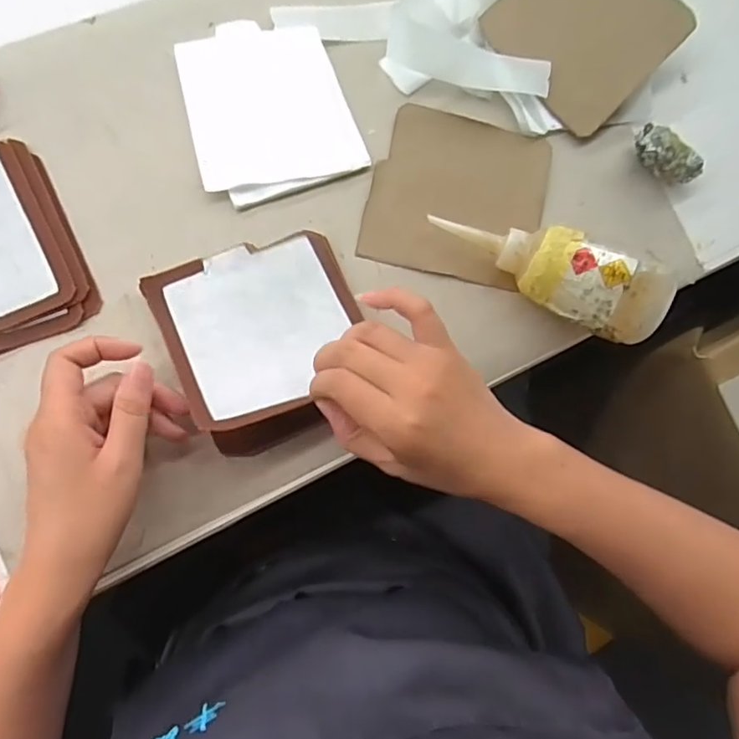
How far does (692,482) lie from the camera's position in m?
0.522

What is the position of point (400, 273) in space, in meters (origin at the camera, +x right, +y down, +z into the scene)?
(0.023, -0.072, 0.410)

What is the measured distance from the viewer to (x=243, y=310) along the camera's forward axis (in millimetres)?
378

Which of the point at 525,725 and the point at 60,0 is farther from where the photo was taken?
the point at 60,0

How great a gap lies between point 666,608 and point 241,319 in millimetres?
324

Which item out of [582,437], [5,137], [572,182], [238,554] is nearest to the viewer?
[5,137]

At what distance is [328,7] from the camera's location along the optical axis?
412 mm

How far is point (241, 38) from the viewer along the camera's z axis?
1.316ft

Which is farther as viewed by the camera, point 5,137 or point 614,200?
point 614,200

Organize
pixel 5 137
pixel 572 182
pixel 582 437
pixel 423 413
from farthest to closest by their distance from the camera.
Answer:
pixel 582 437 > pixel 572 182 > pixel 5 137 > pixel 423 413

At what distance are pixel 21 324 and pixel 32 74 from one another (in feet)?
0.584

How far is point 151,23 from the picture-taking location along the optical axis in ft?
1.307

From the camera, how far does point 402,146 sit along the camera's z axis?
412mm

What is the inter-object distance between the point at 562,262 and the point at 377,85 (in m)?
0.195

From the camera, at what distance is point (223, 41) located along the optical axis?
399mm

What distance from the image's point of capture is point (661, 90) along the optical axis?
444 millimetres

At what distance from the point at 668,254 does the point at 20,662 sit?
49.5cm

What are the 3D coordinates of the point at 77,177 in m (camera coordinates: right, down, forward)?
(-0.203, -0.134, 0.384)

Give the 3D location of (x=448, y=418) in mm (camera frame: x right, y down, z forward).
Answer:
(42, 26, 295)

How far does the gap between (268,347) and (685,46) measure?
43.0 cm

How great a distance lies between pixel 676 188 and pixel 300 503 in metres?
0.404

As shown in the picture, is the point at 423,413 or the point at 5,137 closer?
the point at 423,413

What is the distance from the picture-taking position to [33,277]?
370mm
